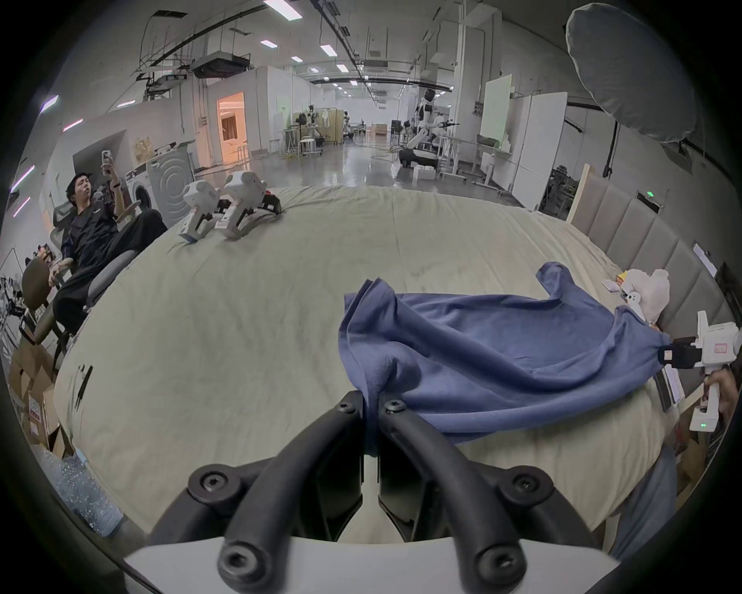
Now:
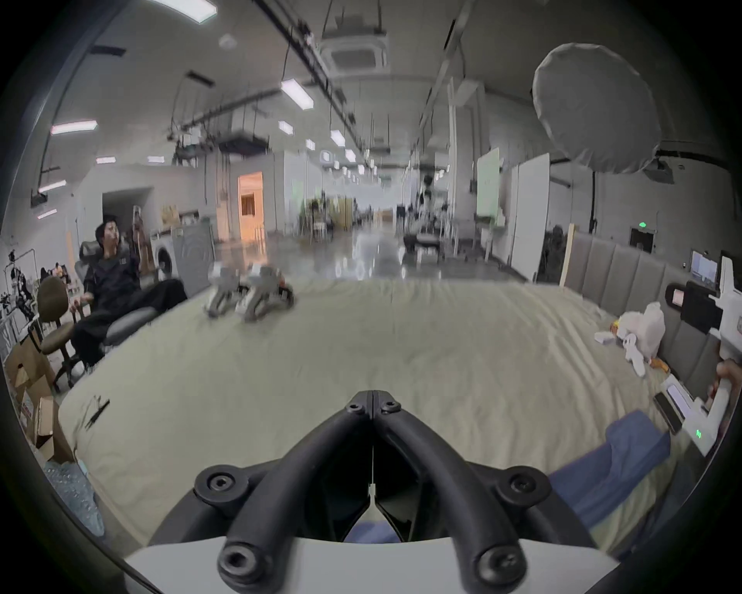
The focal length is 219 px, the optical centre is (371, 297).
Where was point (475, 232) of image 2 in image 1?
[476, 156]
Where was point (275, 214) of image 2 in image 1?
[259, 132]
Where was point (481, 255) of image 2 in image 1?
[481, 179]
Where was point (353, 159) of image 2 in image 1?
[345, 71]
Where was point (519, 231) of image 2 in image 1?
[524, 161]
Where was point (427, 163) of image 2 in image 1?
[429, 79]
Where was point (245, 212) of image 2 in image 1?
[226, 136]
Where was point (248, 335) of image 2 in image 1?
[231, 252]
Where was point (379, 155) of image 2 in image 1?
[375, 68]
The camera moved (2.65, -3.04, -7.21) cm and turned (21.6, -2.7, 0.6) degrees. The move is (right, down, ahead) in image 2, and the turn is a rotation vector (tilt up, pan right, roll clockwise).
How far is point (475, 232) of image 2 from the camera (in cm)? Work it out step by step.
In image 1: (476, 156)
Lens distortion: too large to triangulate
Depth by eye ≈ 441.2 cm
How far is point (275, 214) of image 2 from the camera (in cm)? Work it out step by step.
In image 1: (259, 132)
Lens distortion: too large to triangulate
Depth by eye ≈ 608.2 cm
